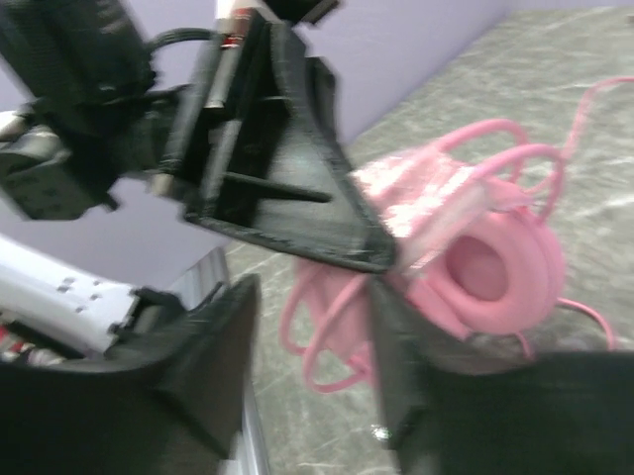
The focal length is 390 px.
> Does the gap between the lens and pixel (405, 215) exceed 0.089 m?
Yep
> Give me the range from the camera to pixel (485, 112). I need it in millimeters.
About 559 mm
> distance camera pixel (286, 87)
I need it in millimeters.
About 164 mm
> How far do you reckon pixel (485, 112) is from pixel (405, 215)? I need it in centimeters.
About 49.3 cm
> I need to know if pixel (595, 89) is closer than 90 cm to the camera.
Yep
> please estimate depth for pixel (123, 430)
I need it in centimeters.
About 5.7 cm
